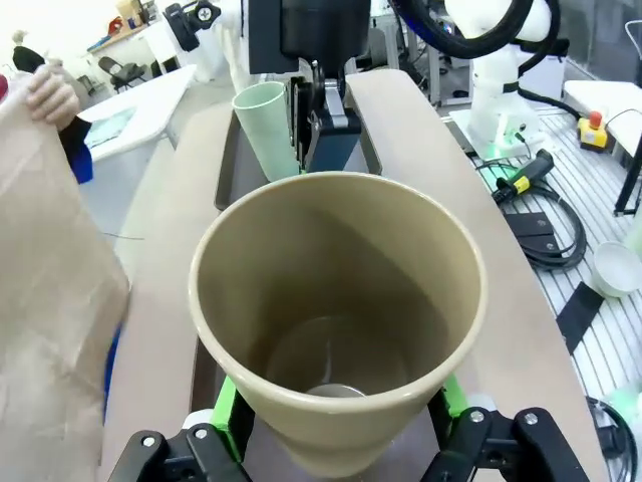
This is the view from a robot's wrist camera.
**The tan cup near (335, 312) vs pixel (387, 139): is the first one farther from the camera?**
No

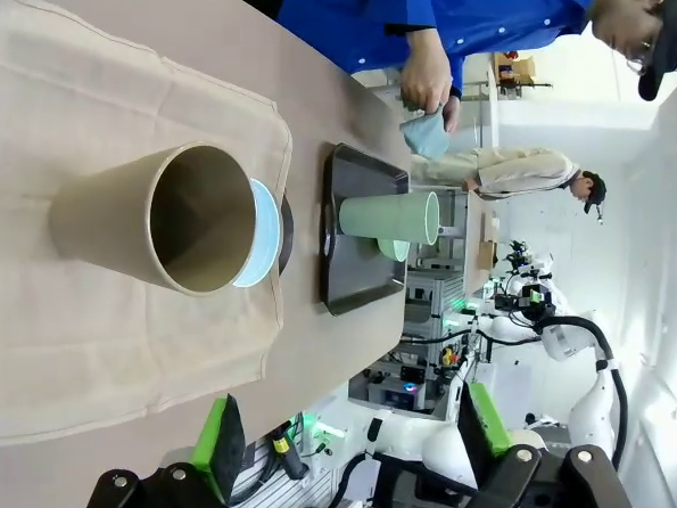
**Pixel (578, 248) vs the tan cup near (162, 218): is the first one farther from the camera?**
Yes

